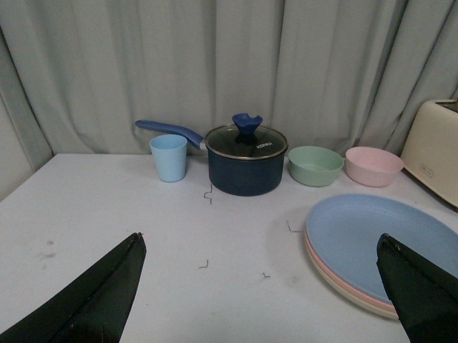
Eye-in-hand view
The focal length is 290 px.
- How much left-right adjustment before the fingers are lined up with the blue plate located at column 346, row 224?
(A) right by 0.19 metres
(B) left by 0.19 metres
- (A)
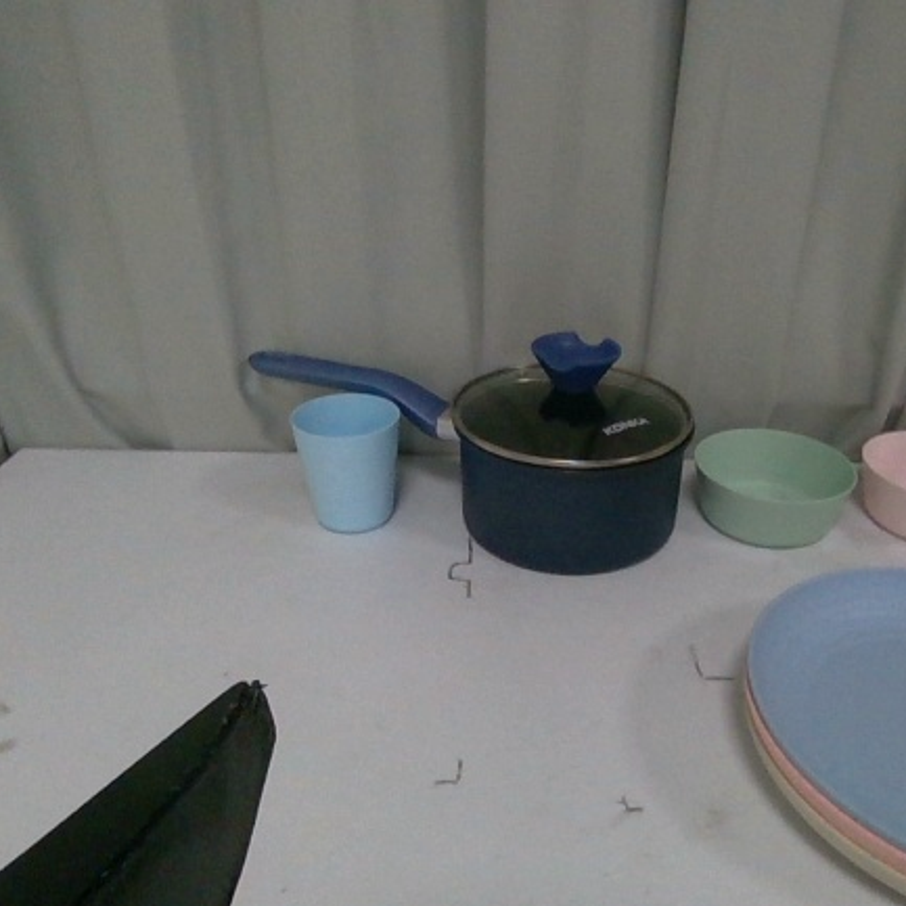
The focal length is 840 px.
- How much left-right adjustment before the fingers are lined up with the blue plate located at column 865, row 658?
(A) right by 0.19 metres
(B) left by 0.19 metres
- (A)
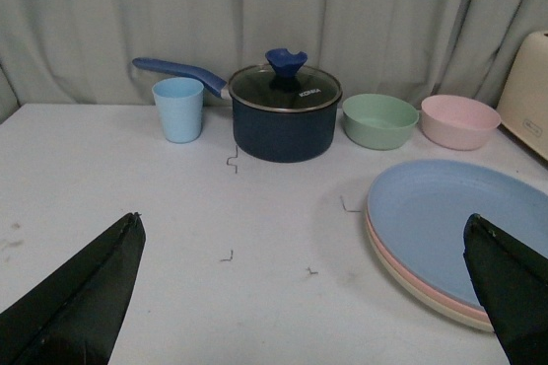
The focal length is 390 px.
- How much left-right adjustment before the fingers are lined up with the blue plate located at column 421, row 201?
(A) left by 0.19 metres
(B) right by 0.19 metres
- (B)
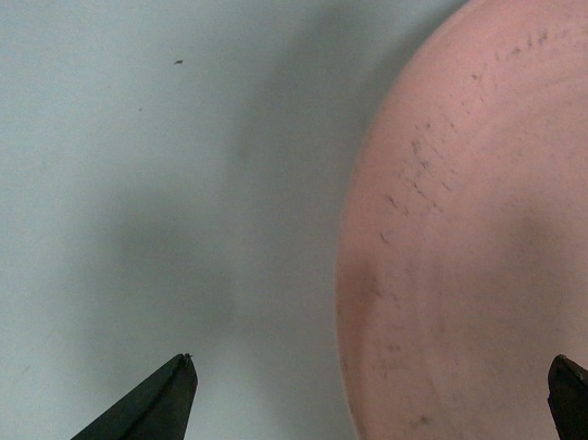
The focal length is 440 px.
- How much left-right adjustment before the fingers are lined up with the pink plate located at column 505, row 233?
(A) left by 0.05 metres
(B) right by 0.05 metres
- (B)
